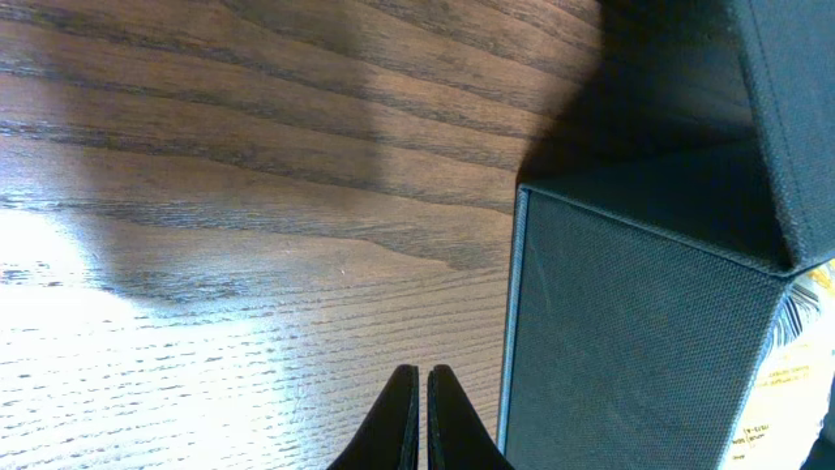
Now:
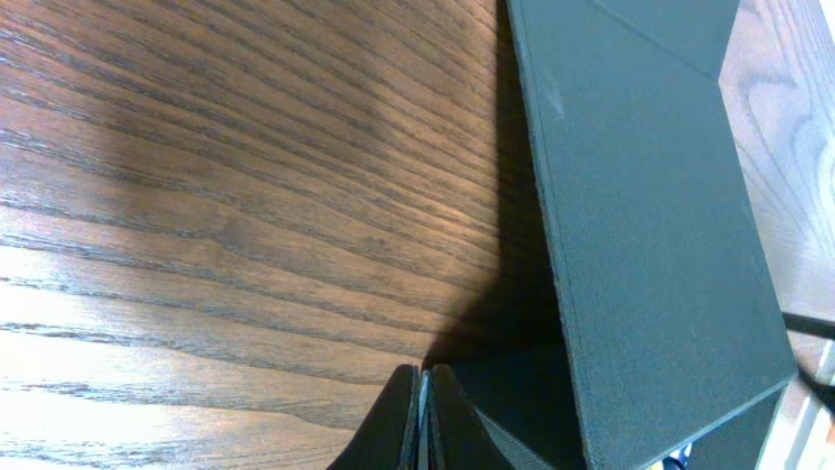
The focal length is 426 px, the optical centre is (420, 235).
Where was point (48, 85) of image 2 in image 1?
out of view
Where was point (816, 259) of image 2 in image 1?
out of view
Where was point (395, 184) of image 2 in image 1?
out of view
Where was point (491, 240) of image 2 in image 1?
[589, 5]
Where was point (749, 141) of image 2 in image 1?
out of view
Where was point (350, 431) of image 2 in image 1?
[440, 262]
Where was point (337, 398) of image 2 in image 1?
[420, 222]
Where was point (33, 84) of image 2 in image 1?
out of view
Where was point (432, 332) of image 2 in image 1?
[524, 137]
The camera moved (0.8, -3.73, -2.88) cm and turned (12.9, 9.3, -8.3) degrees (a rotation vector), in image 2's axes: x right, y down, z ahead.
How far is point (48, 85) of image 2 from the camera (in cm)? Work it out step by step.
In image 1: out of view, so can't triangulate
Estimated depth ≈ 9.3 cm
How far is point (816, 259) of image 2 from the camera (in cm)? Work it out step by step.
In image 1: out of view, so can't triangulate
Estimated depth ≈ 53.7 cm
